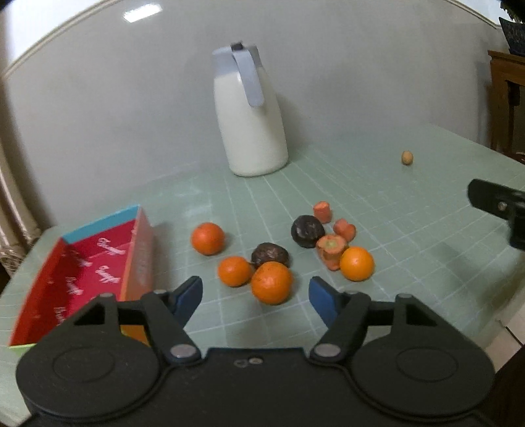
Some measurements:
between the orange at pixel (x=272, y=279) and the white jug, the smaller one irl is the orange.
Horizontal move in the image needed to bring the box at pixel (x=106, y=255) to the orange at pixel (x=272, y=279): right.
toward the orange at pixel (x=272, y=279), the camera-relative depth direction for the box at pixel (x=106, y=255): closer
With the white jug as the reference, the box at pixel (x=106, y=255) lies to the left in the picture.
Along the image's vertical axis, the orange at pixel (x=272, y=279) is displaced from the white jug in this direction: down.
